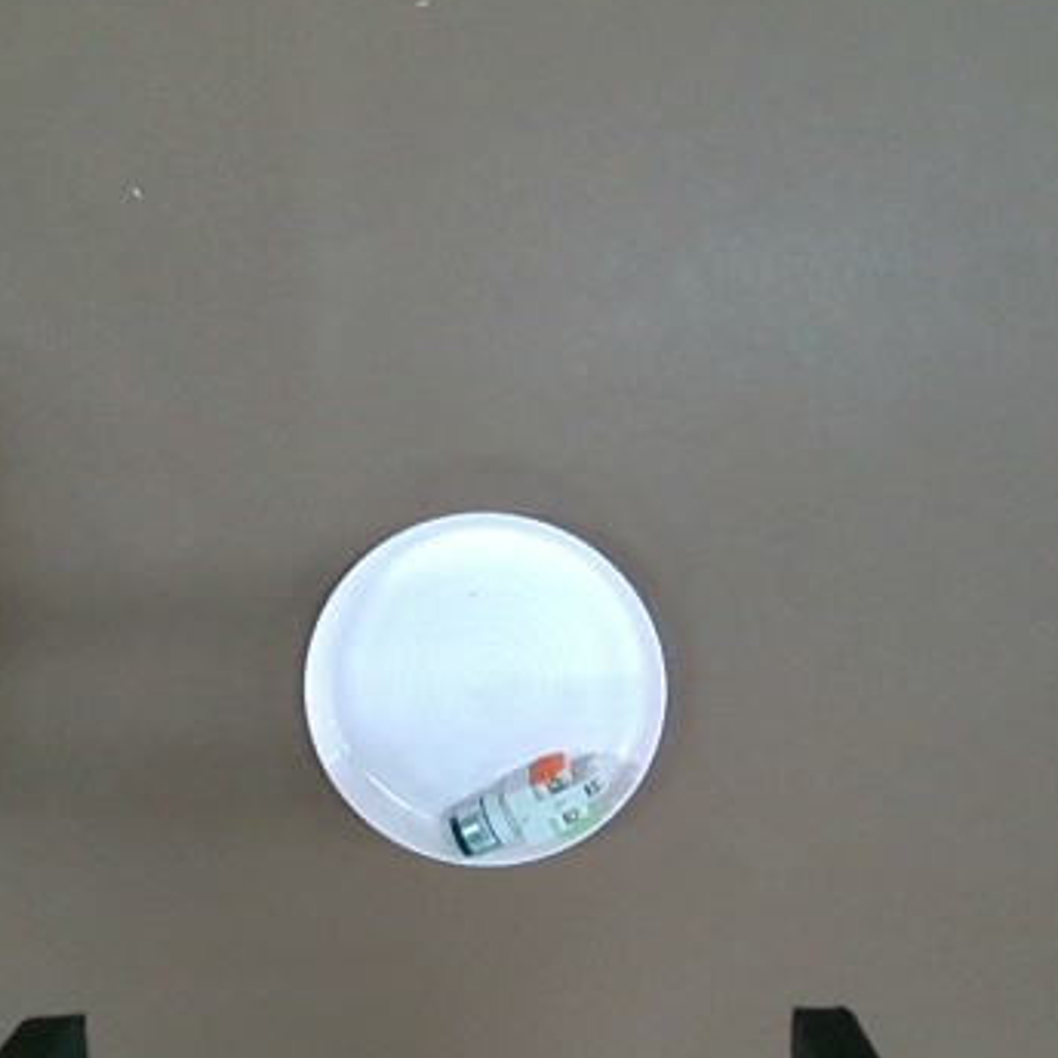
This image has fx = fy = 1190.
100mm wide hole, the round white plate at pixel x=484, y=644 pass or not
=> No
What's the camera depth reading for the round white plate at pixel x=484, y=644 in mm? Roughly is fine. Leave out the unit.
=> 618
